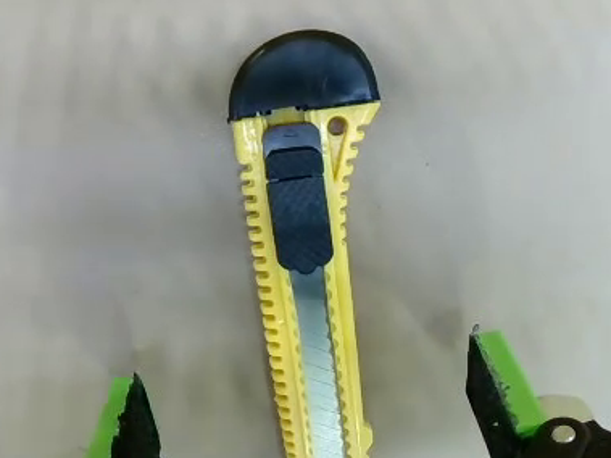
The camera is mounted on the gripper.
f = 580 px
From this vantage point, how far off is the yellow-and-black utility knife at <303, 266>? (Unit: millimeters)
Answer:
Approximately 144 millimeters.
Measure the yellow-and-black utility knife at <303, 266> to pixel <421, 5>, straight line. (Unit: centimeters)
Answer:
They're about 7.4 centimeters apart.
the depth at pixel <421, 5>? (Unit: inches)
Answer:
5.6 inches or so.
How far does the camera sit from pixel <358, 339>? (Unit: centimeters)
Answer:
About 16.3 centimeters from the camera.
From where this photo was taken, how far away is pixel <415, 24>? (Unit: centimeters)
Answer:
Approximately 14.4 centimeters.
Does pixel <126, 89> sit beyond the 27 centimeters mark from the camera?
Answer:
No.
